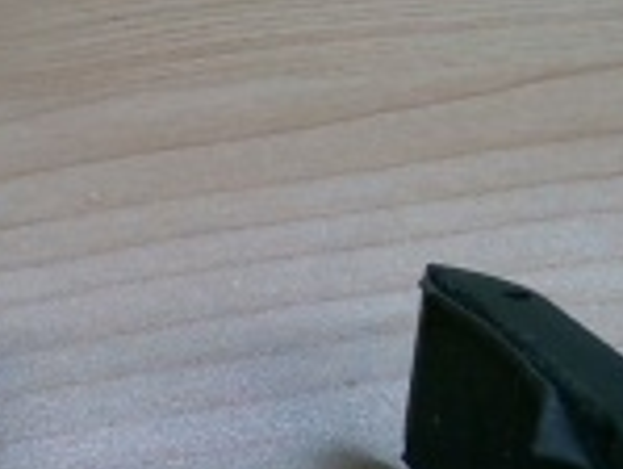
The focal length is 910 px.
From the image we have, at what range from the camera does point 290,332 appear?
122mm

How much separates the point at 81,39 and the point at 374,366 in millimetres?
71

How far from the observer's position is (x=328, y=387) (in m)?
0.119

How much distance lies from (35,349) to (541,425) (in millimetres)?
62

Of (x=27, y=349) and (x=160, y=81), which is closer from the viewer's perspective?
(x=27, y=349)

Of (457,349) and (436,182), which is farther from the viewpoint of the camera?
(436,182)

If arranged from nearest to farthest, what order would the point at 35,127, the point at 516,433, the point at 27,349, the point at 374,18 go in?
1. the point at 516,433
2. the point at 27,349
3. the point at 35,127
4. the point at 374,18

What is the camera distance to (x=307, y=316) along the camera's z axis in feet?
0.409

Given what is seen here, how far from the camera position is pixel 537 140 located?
0.157m

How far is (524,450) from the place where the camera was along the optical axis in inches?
3.18

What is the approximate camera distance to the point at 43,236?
121mm

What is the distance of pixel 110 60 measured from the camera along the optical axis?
0.477 feet

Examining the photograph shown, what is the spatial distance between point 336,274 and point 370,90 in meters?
0.039

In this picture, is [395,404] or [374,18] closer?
[395,404]

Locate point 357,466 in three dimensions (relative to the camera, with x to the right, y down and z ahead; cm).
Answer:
(0.5, 2.8, 11.3)

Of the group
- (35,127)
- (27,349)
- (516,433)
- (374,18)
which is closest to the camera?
(516,433)

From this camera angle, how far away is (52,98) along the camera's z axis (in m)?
0.137

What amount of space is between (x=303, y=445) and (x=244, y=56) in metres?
0.069

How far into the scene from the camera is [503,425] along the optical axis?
3.30 inches

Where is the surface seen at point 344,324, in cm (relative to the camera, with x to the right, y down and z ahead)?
(0.4, 1.2, 12.6)

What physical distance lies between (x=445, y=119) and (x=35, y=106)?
0.065m

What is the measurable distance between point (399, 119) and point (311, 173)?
0.066 feet

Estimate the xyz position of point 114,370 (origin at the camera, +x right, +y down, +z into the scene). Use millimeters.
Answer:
(-25, 17, 112)
